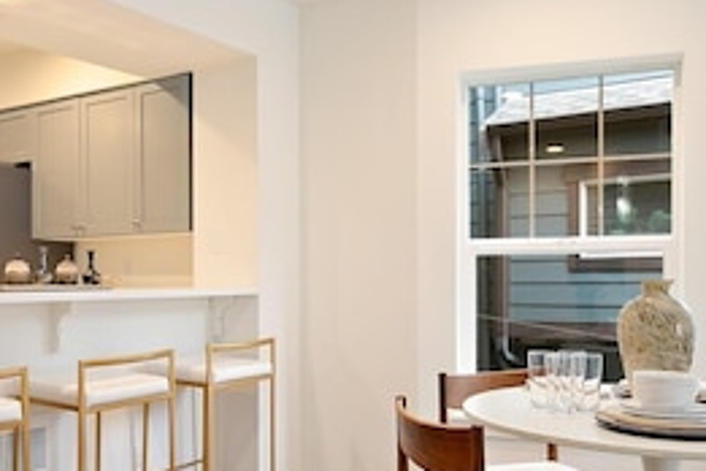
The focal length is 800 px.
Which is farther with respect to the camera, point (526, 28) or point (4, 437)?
point (526, 28)

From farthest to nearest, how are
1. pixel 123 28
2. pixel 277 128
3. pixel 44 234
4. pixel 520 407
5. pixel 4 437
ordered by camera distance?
pixel 44 234
pixel 277 128
pixel 123 28
pixel 4 437
pixel 520 407

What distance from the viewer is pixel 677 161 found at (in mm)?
3521

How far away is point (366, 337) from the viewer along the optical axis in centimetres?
391

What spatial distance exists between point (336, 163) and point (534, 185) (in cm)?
96

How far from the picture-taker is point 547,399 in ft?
7.66

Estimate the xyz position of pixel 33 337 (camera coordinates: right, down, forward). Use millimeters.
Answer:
(-1257, 402, 3020)

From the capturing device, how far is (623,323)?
7.95ft

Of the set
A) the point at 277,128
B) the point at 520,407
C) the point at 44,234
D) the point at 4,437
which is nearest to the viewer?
the point at 520,407

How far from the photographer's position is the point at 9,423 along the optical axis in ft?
7.67

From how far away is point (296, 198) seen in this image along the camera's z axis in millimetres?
4112

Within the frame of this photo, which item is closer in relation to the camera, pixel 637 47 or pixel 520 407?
pixel 520 407

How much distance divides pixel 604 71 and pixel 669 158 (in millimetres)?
479

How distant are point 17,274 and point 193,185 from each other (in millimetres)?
1014

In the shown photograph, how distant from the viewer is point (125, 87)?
4419 millimetres

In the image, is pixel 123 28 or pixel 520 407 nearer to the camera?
pixel 520 407

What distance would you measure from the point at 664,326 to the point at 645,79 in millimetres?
1662

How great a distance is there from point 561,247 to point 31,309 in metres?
2.32

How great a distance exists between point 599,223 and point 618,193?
0.50 ft

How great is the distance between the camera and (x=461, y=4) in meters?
3.79

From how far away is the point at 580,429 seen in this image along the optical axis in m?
2.02

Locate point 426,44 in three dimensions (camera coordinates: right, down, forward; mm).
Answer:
(328, -882, 3841)

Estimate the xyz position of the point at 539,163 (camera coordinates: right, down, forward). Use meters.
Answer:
(0.85, -0.32, 3.80)
